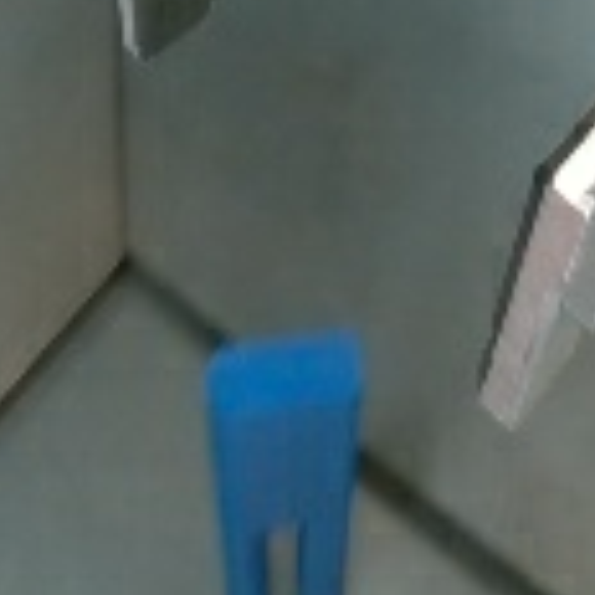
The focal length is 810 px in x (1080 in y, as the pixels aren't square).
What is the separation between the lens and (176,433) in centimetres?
31.2

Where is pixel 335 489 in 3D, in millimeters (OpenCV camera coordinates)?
(11, 41, 226)

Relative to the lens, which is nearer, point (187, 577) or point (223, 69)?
point (187, 577)

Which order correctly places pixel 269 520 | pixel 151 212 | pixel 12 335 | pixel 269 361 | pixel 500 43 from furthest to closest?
pixel 151 212
pixel 12 335
pixel 500 43
pixel 269 520
pixel 269 361

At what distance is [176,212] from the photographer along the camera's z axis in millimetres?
334

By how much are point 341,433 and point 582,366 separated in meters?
0.101

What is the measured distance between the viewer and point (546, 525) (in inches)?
10.61

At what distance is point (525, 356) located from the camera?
115 mm

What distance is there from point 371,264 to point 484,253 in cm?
4.1

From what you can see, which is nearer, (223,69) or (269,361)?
(269,361)

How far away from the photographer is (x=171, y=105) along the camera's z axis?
0.336 m

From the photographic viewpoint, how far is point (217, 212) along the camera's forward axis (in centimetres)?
32.5

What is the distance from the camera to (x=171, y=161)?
335 mm

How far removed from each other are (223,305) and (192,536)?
0.235ft

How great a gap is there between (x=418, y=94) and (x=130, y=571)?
0.164 meters

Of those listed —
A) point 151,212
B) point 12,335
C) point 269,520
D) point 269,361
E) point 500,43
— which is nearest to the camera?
point 269,361

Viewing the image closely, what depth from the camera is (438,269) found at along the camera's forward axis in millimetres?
287

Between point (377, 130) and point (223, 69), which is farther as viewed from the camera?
point (223, 69)

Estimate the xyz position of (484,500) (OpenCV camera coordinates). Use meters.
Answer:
(0.065, 0.053, 0.278)

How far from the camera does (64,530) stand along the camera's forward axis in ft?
0.953

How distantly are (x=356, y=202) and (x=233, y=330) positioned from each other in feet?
0.208

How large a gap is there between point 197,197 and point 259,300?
43 millimetres

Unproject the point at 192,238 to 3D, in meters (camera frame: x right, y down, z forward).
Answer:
(-0.043, -0.018, 0.330)
